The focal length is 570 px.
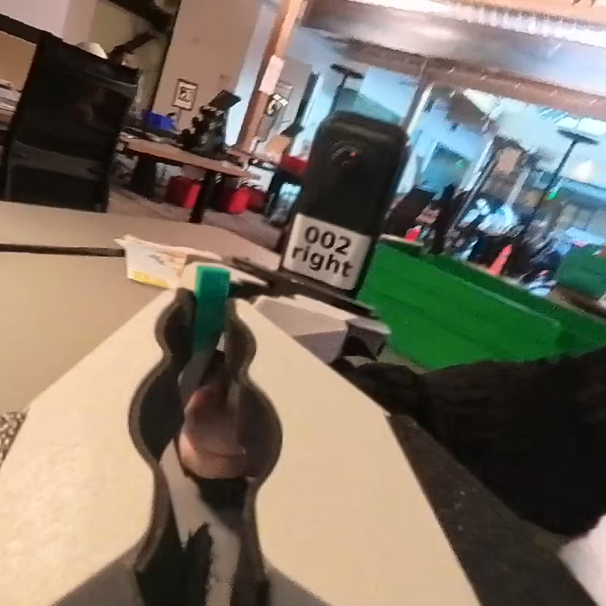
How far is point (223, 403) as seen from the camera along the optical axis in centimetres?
25.1

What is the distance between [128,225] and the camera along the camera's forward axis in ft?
2.572

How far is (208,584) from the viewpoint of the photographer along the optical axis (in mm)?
220

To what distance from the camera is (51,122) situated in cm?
209.9

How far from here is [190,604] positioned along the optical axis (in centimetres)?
20.5

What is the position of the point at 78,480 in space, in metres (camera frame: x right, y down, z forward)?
(-0.033, 0.026, 0.076)

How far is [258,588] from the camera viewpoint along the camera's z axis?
6.8cm

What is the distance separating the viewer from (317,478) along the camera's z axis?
0.083m

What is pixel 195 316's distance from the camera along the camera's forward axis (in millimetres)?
138

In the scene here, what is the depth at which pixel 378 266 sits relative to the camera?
697mm

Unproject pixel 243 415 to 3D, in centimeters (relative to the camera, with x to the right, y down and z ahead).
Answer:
(-1.2, 2.2, 10.5)
